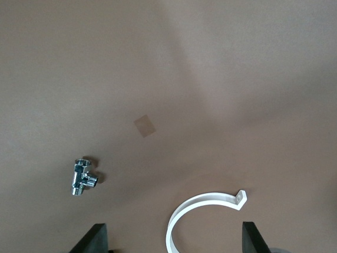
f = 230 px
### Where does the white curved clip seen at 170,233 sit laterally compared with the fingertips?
left: 1.0 in

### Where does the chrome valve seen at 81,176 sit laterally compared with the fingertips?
left: 6.3 in

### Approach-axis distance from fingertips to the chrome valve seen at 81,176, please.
7.6 in

